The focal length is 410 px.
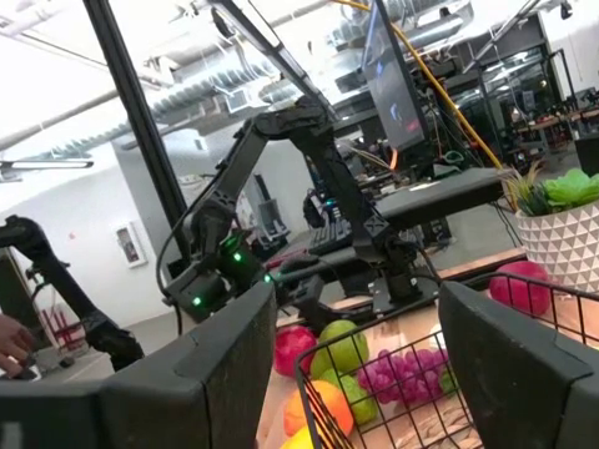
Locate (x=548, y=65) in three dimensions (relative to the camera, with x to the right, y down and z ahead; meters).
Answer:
(3.042, -1.945, 4.712)

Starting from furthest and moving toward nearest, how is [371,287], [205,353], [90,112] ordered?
[90,112] → [371,287] → [205,353]

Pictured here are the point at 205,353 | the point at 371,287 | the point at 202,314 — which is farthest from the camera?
the point at 371,287

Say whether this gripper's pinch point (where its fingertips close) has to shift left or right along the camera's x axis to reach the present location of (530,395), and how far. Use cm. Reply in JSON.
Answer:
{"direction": "right", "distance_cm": 2.1}

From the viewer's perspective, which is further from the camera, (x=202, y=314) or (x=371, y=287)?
(x=371, y=287)

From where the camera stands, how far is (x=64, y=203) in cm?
453.2

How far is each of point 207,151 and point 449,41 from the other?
321.8 cm

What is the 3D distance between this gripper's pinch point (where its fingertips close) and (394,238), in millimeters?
650

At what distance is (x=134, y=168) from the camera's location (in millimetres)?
4588

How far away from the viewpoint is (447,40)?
4762 mm

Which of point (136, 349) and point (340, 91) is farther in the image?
point (340, 91)

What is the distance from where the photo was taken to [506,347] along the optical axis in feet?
0.235

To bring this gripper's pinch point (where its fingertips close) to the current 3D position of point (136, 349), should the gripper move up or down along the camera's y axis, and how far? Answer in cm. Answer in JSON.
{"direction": "down", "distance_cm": 25.9}

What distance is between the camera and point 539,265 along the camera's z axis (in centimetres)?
58.5

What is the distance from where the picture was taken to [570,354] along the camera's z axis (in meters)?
0.062

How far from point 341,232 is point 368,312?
0.569 m

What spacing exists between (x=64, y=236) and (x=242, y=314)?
5139mm

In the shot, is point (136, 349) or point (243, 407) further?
point (136, 349)

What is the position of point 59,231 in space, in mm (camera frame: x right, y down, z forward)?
(-2610, 76, 4547)

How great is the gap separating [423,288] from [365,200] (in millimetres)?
205

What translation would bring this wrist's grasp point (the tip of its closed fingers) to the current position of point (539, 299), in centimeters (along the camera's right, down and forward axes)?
(30.7, 8.3, 41.3)

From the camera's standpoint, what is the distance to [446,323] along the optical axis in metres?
0.100

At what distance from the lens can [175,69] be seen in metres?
4.276

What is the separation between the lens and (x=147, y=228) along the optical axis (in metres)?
4.612

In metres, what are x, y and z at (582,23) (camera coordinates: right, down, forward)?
(3.297, -2.352, 4.467)

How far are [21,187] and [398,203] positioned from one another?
4.646m

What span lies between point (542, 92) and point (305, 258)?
4.940 metres
